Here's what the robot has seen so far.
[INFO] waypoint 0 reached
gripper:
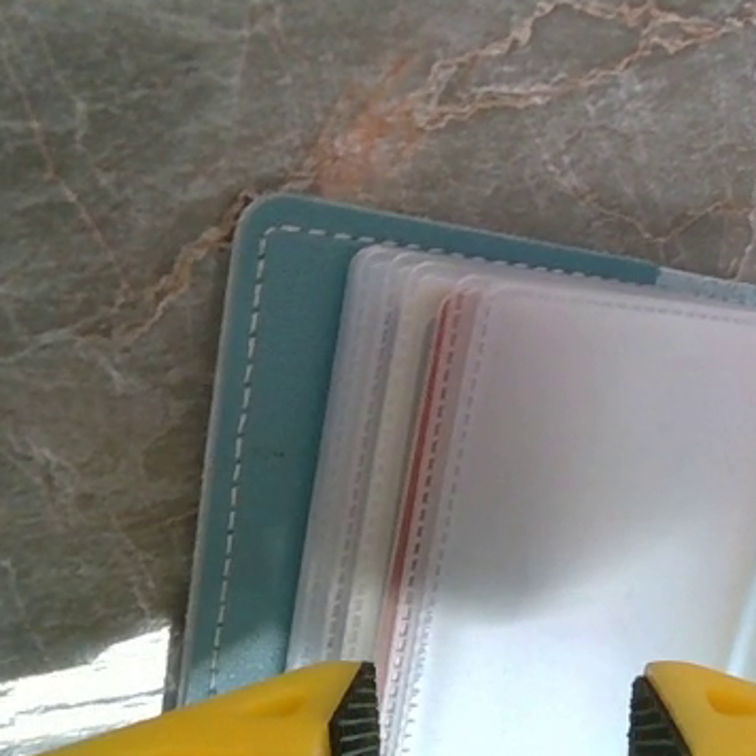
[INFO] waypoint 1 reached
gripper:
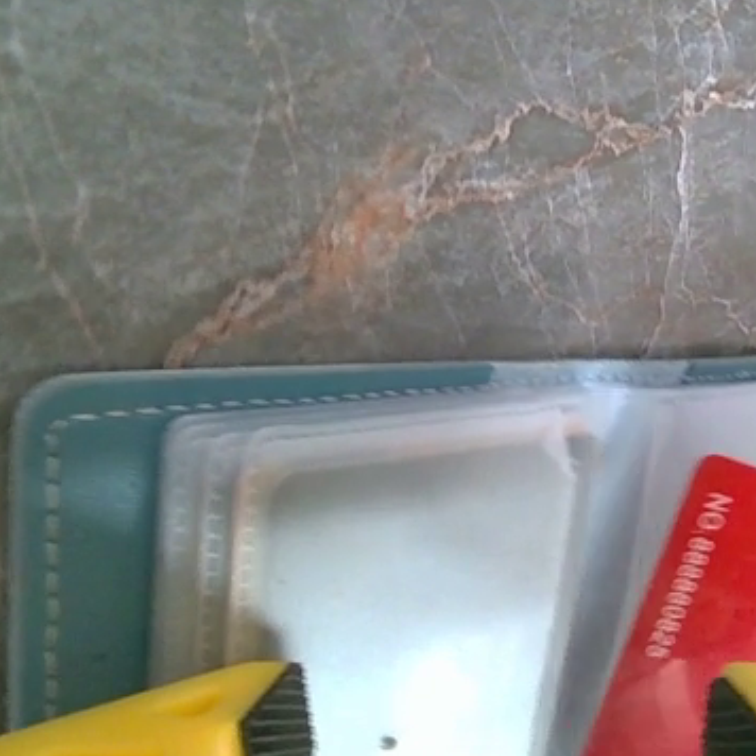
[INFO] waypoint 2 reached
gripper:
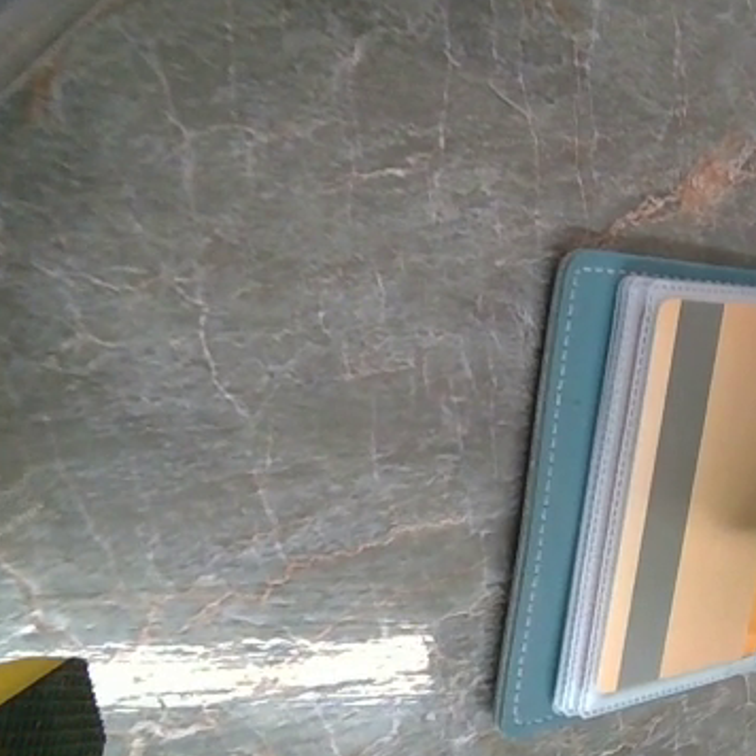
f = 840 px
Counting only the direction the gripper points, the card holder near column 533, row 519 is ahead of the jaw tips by 2.8 inches.
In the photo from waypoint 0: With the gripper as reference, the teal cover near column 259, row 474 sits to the left.
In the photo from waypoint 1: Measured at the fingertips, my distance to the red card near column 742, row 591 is 1.7 inches.
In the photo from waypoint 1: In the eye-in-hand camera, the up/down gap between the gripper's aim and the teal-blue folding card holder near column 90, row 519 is 0.9 inches up.
